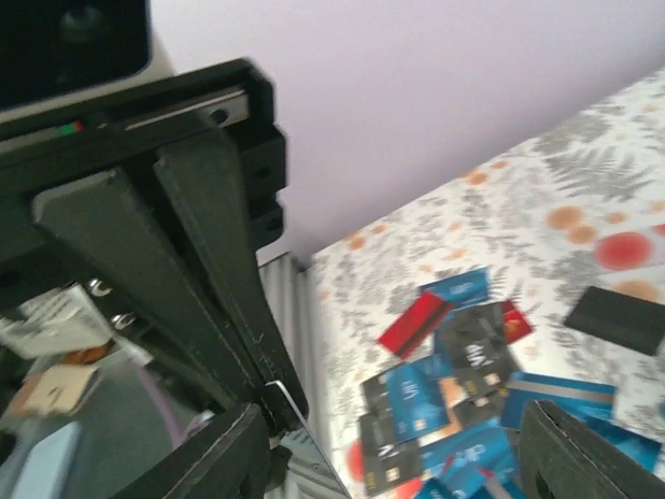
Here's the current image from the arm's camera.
Are the gripper's fingertips right or left of the dark card @ <630, 322> from this viewpoint? Answer in JSON.

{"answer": "left"}

With respect to the dark card @ <630, 322>, what is the relative position of the blue credit card @ <414, 391> along the camera's left/right, up/down and forward/back axes? [centimeters] Positive means left and up and forward. Answer in JSON.

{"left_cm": 18.5, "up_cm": -7.4, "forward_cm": 4.8}

